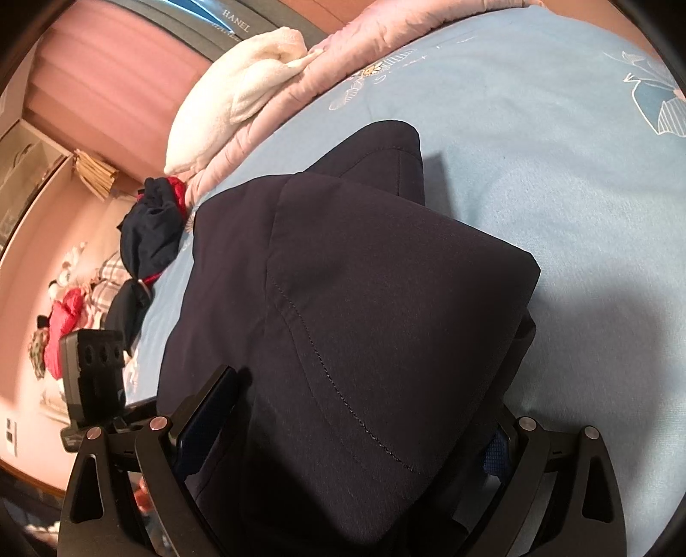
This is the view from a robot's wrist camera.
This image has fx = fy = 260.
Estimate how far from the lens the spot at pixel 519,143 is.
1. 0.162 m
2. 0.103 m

2

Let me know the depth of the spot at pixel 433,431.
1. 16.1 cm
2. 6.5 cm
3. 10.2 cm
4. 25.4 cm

2

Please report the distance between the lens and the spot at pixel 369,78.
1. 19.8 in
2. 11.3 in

2

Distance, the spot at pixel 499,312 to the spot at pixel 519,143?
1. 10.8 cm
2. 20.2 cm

1

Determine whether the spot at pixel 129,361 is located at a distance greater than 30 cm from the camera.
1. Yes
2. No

1

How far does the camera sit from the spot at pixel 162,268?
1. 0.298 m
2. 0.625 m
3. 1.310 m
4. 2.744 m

2

